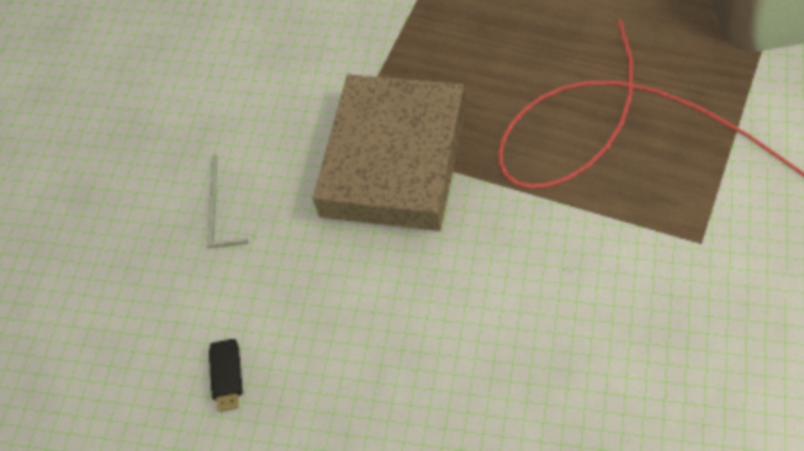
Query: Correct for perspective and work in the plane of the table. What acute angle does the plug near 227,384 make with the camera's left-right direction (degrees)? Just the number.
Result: 81
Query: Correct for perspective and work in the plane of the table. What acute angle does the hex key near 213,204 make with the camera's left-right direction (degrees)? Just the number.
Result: 87
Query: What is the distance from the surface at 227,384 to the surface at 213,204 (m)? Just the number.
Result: 0.145
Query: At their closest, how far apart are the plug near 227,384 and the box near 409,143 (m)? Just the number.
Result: 0.107
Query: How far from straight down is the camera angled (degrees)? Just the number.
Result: 30
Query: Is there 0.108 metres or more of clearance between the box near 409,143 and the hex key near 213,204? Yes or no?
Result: no
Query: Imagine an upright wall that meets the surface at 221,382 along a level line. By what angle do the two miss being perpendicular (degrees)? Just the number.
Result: 2
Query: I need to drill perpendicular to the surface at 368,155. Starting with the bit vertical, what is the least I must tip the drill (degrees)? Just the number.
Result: 0
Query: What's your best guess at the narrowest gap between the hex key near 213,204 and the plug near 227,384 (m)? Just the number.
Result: 0.075
